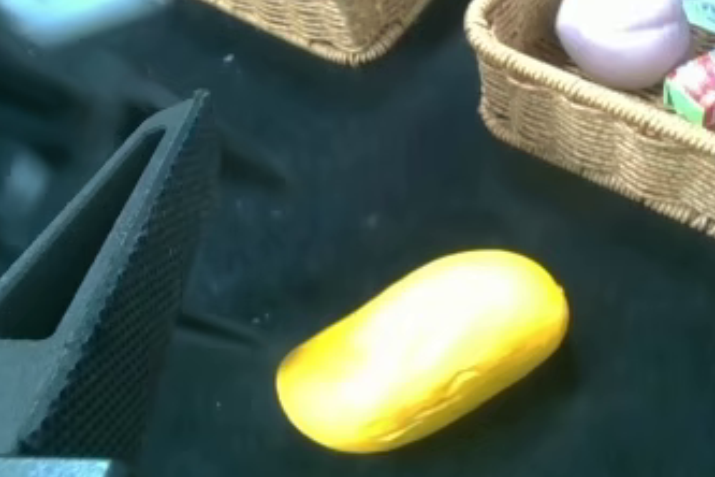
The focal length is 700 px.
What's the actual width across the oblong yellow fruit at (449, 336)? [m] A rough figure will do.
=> 0.06 m
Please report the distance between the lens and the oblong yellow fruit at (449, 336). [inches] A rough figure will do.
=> 10 in
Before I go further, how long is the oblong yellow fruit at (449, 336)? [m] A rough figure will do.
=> 0.11 m
